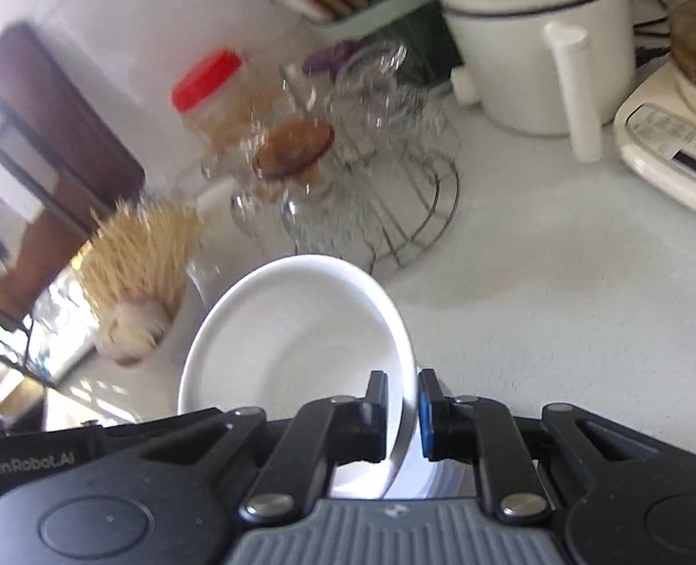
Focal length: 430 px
- Give me the range from the camera to point (x=137, y=294).
(A) 22.8 cm
(B) 36.5 cm
(C) 14.2 cm
- B
- What's the depth to point (x=63, y=71)?
(A) 84.8 cm
(B) 178.1 cm
(C) 40.4 cm
(D) 19.2 cm
- C
- Please report the distance between the lens and point (x=596, y=305).
(A) 40.6 cm
(B) 25.1 cm
- B
- Can you tell how far point (x=47, y=133) is from the camera?
(A) 79.4 cm
(B) 158.0 cm
(C) 39.9 cm
- C
- What's the distance from my viewpoint to point (x=108, y=291)?
(A) 38.1 cm
(B) 26.7 cm
- A
- Does point (x=414, y=57) fall at a range of less than 70 cm from the camera?
(A) No
(B) Yes
- B
- In this picture, how far from the camera is point (x=177, y=72)?
(A) 11.5 cm
(B) 91.1 cm
(C) 45.7 cm
(D) 22.9 cm
- C
